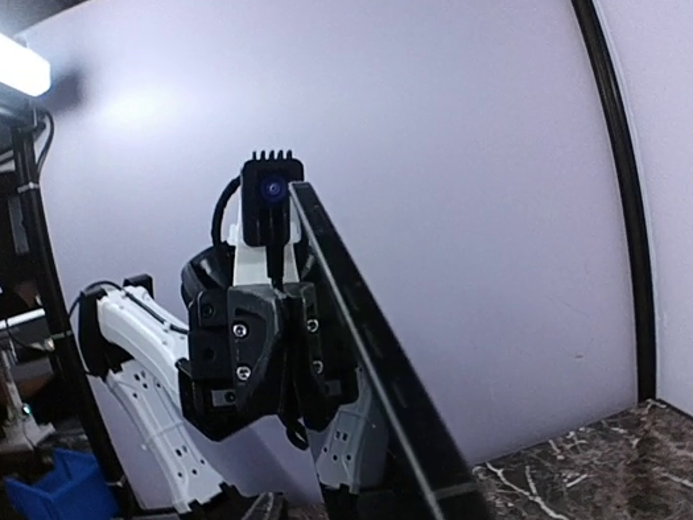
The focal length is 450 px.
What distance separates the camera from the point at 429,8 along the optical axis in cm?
67.1

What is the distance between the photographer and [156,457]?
46.1 cm

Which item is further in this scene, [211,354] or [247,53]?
[247,53]

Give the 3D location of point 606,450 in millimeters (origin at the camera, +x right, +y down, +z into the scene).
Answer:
(411, 298, 589)

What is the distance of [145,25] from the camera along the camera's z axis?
644 millimetres

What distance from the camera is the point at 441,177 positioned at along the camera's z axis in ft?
2.285

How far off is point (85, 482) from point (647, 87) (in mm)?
1175

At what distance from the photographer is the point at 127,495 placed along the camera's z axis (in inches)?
26.84

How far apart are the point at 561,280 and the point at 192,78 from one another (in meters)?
0.702

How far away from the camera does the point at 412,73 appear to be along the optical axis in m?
0.679

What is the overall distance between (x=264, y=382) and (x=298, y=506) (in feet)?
2.173

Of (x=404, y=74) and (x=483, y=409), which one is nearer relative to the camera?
(x=404, y=74)

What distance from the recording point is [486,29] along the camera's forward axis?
67.9 cm

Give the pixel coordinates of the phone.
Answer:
[392, 420]

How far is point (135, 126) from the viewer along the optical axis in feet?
2.162

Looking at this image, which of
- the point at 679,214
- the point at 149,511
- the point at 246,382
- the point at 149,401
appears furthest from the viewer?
the point at 149,511

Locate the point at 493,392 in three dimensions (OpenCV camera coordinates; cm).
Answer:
(25.3, 22.8, 73.0)

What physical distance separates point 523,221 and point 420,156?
7.98 inches
